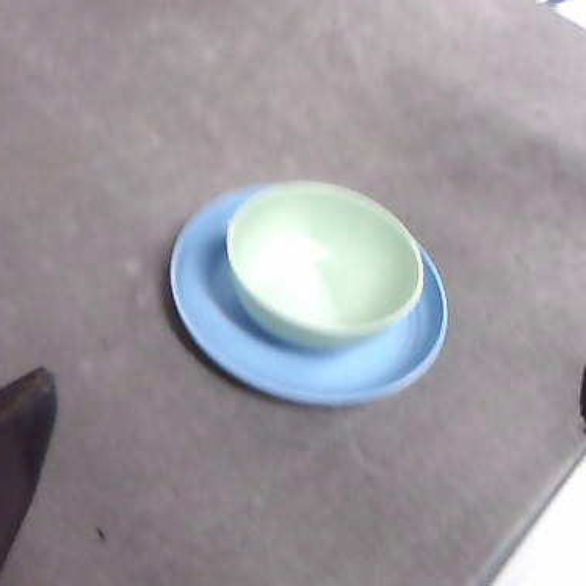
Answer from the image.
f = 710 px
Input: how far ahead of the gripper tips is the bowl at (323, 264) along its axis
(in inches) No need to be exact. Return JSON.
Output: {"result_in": 15}
